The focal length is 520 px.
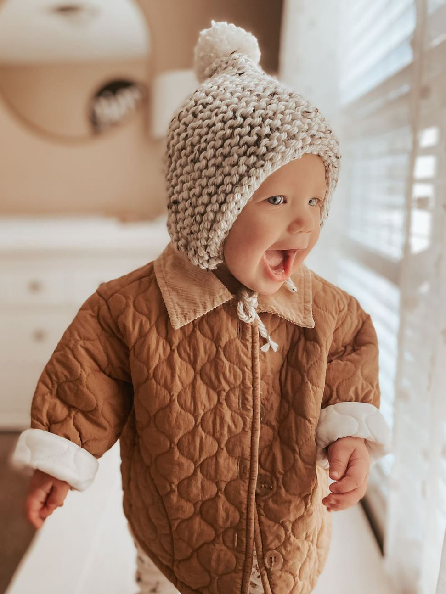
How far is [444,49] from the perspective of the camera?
670 mm

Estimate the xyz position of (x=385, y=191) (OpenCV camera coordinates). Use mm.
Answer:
(361, -235, 1153)

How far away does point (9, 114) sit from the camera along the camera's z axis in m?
2.24

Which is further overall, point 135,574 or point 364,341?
point 135,574

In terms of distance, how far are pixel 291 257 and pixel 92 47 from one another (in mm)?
1970

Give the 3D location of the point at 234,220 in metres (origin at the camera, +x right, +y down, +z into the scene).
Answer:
(0.01, -0.08, 0.54)

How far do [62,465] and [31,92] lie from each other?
6.65 ft

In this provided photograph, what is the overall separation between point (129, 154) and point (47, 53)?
0.52 metres

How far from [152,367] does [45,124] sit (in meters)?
1.94

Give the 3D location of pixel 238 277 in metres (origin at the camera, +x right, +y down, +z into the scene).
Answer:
(0.02, -0.02, 0.57)

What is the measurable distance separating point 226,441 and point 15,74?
6.97 ft

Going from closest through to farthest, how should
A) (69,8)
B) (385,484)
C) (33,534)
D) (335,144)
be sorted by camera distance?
(335,144)
(385,484)
(33,534)
(69,8)

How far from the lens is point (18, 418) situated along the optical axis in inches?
75.8

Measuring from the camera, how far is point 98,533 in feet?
3.37

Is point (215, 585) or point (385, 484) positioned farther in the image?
point (385, 484)

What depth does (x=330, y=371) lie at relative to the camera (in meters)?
0.65

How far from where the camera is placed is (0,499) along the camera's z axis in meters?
1.55

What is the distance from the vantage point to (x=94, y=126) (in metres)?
2.23

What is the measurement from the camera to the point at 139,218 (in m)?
2.22

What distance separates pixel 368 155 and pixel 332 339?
0.75 m

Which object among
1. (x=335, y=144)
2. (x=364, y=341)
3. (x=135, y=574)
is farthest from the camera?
(x=135, y=574)

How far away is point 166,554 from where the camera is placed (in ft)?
2.20

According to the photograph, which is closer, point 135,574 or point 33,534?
point 135,574
